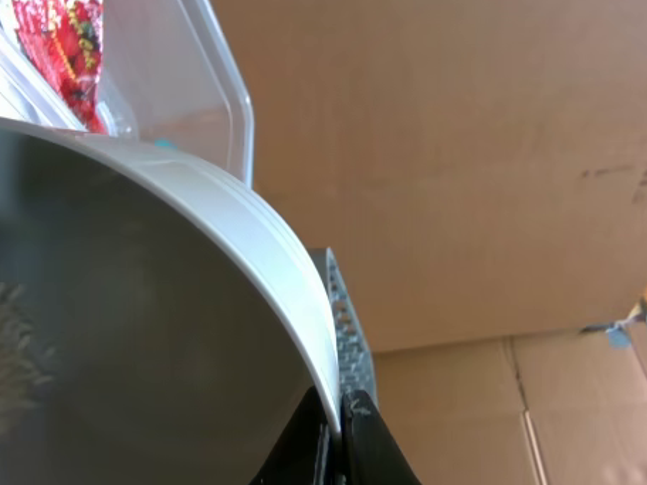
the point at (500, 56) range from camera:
23 in
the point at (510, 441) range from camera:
42 in
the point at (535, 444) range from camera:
42 in
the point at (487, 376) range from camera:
46 in
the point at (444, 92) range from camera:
24 in
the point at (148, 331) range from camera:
6 in
